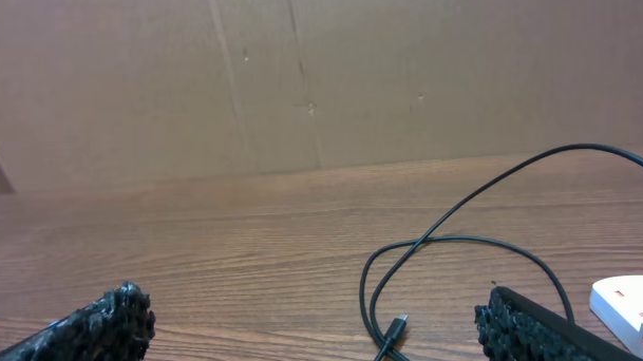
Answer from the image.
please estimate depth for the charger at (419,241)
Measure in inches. 15.9 in.
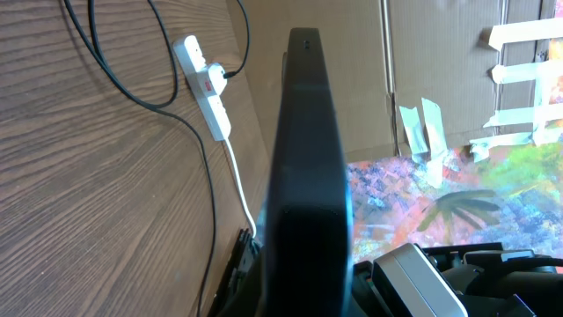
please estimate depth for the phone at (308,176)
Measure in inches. 2.2 in.
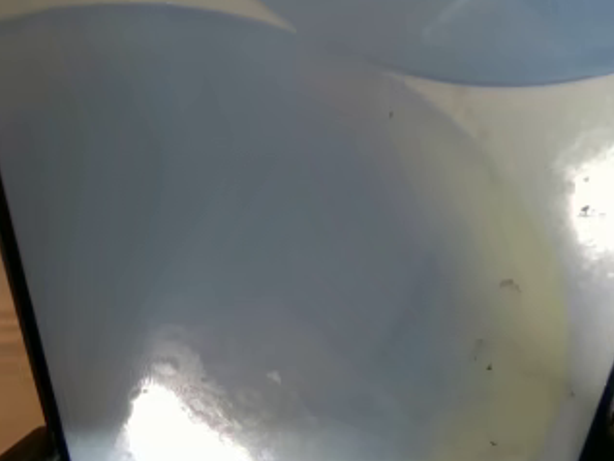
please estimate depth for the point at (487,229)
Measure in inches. 2.8 in.
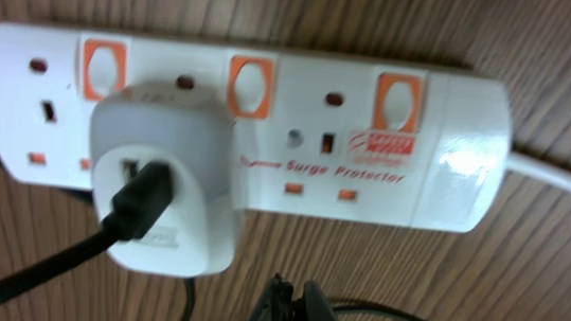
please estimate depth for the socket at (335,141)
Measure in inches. 5.1 in.
